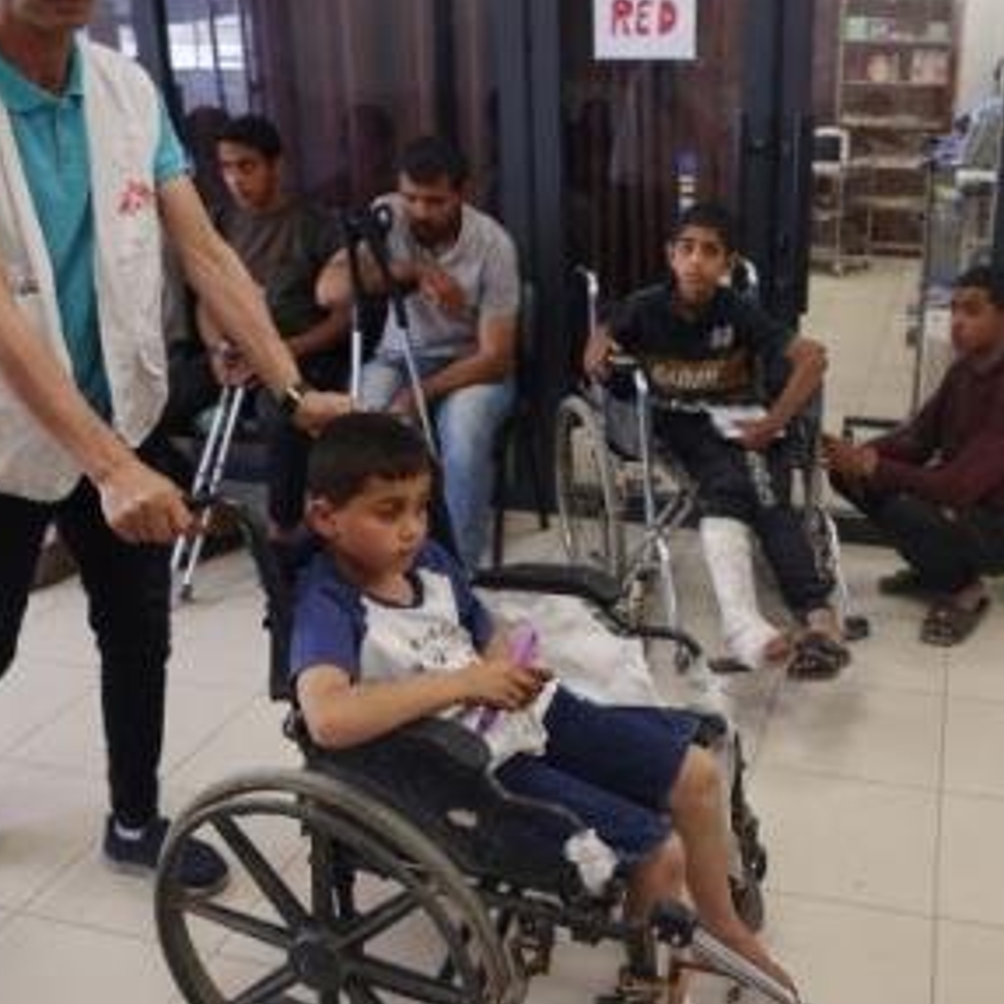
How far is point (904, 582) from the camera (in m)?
3.269
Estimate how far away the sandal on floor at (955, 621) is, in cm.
302.3
